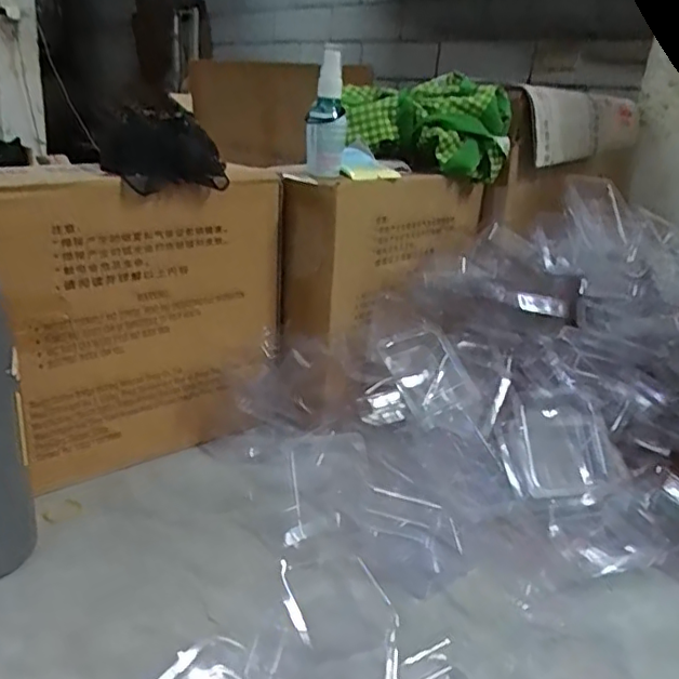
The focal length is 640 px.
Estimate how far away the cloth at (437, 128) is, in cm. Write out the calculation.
Endpoints: (342, 100), (510, 140)
Physical span: about 20.2 cm
Span in pixels = sqrt((510 - 342)^2 + (140 - 100)^2) = 173 px
Distance from the camera = focal length * physical span / span in pixels = 640 * 20.2 / 173 = 74.7 cm
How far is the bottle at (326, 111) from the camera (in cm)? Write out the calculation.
Endpoints: (327, 44), (326, 176)
Physical span: about 12.9 cm
Span in pixels = sqrt((327 - 326)^2 + (176 - 44)^2) = 132 px
Distance from the camera = focal length * physical span / span in pixels = 640 * 12.9 / 132 = 62.5 cm
